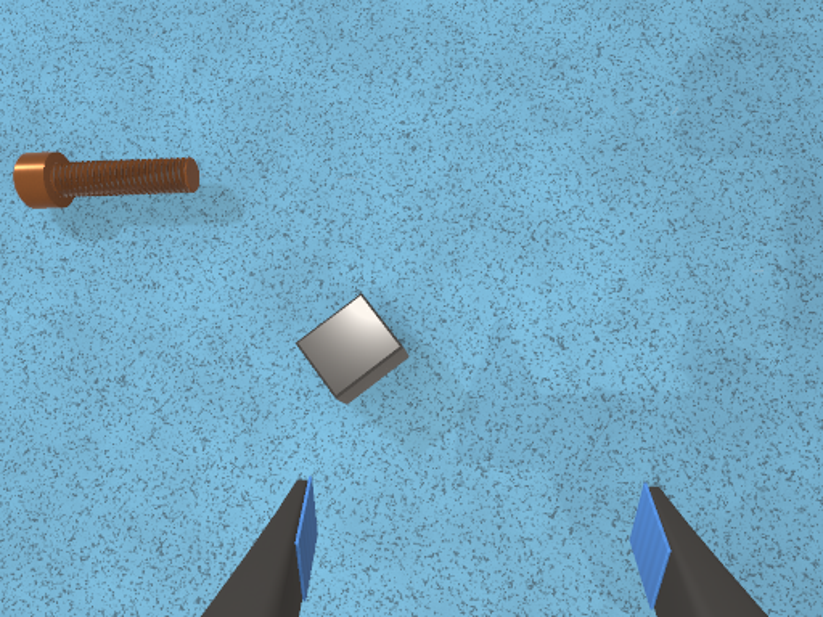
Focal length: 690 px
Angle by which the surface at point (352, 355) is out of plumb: 90°
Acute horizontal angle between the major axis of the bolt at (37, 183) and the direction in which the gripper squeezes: 1°
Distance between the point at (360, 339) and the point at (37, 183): 19.9 cm
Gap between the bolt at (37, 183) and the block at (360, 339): 11.0 cm
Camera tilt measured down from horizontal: 76°
